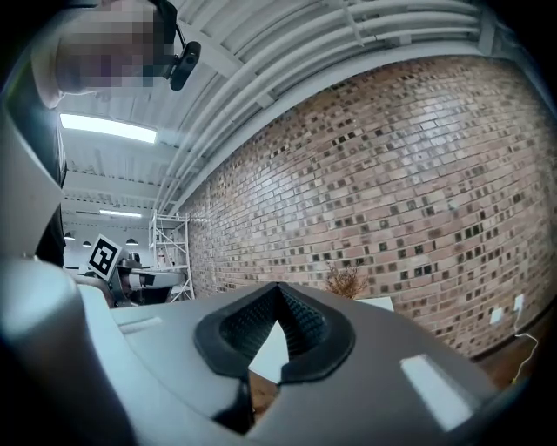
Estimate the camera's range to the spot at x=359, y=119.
2.3 ft
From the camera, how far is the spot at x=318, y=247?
2.7 ft
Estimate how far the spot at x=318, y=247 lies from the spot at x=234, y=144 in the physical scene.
5.1 ft
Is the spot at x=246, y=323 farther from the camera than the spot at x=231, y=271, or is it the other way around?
the spot at x=231, y=271
